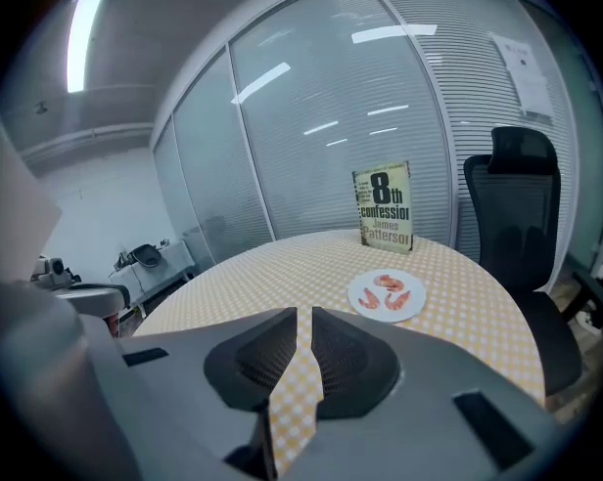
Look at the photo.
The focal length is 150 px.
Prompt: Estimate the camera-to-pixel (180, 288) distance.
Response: about 51.0 centimetres

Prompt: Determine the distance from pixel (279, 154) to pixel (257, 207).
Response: about 40.1 centimetres

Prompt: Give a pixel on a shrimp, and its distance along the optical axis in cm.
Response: (389, 280), 29.2 centimetres

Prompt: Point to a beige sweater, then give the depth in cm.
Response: not in view

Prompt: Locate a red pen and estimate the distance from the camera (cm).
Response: can't see any red pen

